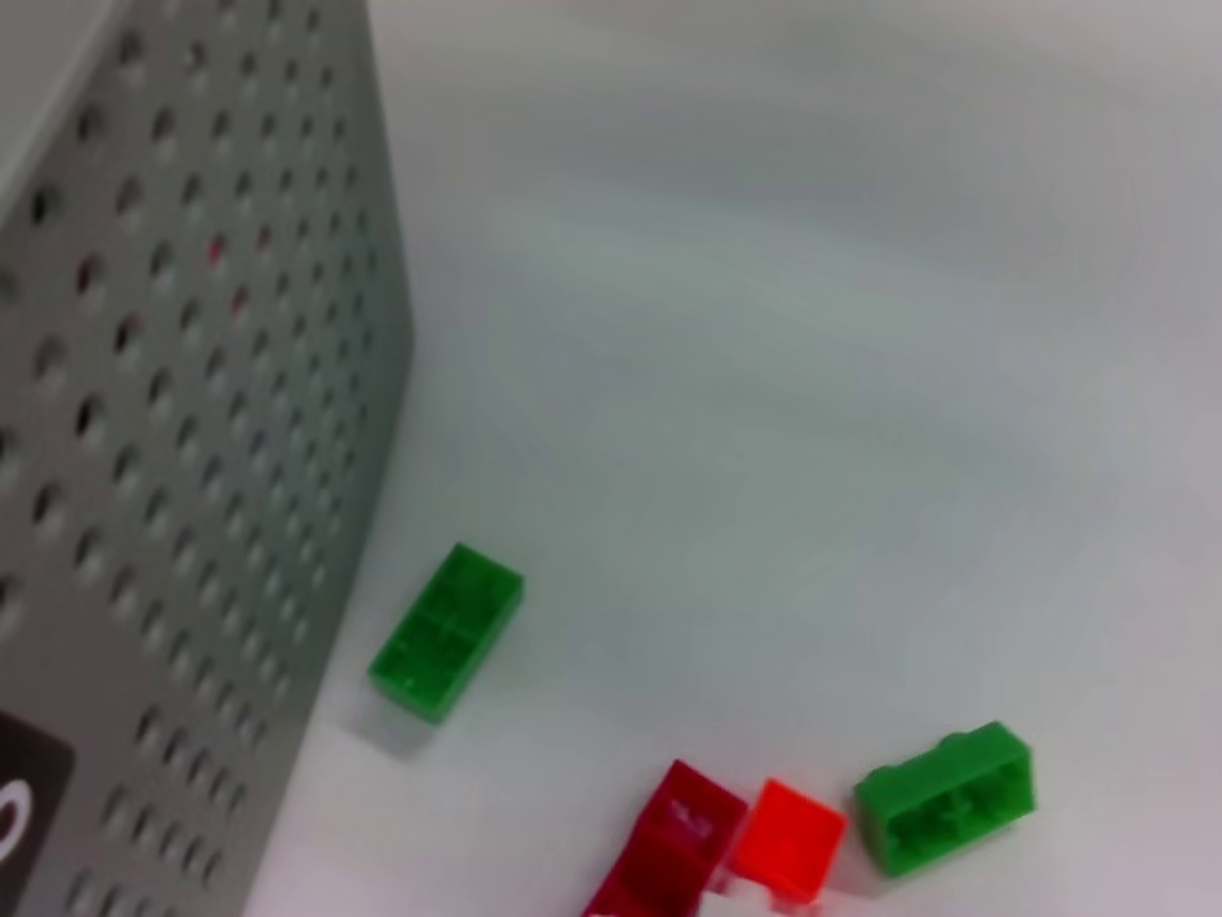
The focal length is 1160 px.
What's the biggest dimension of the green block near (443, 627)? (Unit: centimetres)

My estimate is 3.3 cm.

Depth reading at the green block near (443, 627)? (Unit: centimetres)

About 22.3 cm.

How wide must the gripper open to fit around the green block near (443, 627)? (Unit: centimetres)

About 1.7 cm across.

